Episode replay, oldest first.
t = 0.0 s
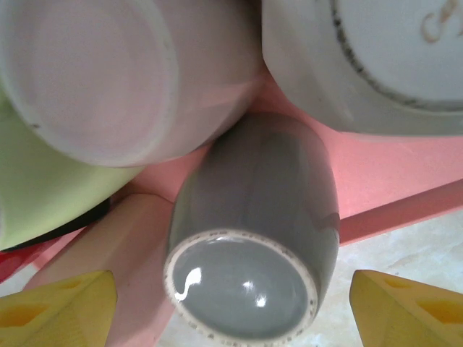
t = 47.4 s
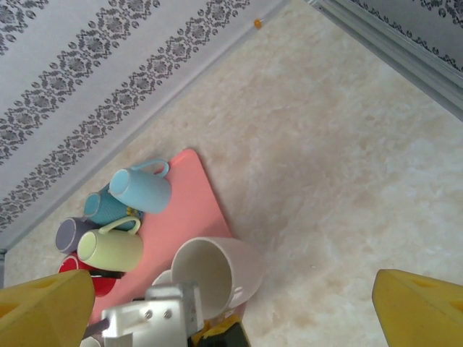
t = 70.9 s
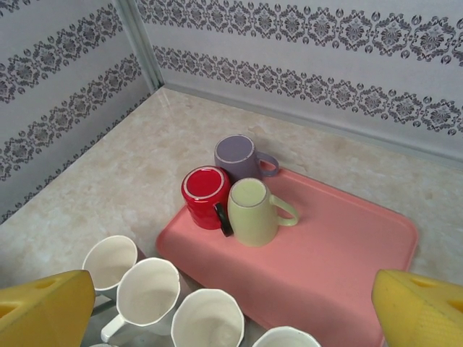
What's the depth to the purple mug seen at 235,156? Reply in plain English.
The depth is 508 millimetres.

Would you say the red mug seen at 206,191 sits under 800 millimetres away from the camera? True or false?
true

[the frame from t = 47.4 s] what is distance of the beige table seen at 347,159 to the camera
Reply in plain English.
Somewhere near 450 millimetres.

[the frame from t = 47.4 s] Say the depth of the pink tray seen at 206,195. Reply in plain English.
561 millimetres.

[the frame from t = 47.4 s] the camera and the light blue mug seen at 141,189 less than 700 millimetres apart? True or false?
true

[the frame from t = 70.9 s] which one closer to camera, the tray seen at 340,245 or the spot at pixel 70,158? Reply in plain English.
The tray seen at 340,245 is nearer.

